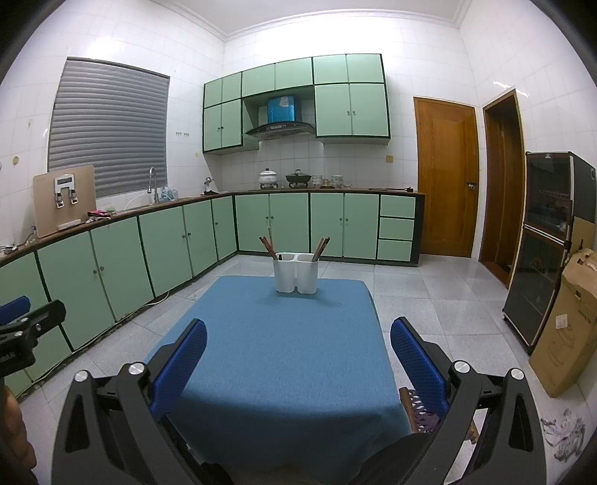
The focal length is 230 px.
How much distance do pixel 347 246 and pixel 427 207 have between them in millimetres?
1183

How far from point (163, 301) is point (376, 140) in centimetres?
263.5

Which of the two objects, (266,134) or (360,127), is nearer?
(360,127)

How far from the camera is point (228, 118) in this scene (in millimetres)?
2422

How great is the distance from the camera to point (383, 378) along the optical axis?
405 mm

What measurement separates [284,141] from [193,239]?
172.8 centimetres

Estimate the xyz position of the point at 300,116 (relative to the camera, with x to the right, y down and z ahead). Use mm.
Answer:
(27, -1752, 2544)

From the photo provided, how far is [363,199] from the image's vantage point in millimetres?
2204

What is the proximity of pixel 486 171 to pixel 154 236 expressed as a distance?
11.809 ft

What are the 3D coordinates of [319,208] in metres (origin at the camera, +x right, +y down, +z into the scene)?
(0.222, -0.478, 2.370)

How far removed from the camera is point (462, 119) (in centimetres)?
196.4

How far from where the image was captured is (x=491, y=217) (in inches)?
82.43

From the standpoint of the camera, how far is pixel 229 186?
124.77 inches

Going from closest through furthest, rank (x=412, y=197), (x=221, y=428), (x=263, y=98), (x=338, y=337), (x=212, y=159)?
1. (x=221, y=428)
2. (x=338, y=337)
3. (x=412, y=197)
4. (x=263, y=98)
5. (x=212, y=159)

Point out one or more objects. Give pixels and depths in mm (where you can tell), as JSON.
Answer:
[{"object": "white plastic two-compartment utensil holder", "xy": [297, 272], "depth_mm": 756}, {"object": "blue cloth", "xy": [280, 354], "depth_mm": 494}, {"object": "range hood", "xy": [280, 129], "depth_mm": 2301}, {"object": "dark glass-front cabinet", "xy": [541, 239]}, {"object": "brown cardboard box", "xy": [567, 325]}]

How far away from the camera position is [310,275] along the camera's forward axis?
2.453 ft

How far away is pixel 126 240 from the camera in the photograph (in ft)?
4.259

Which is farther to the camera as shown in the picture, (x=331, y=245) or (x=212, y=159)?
(x=212, y=159)
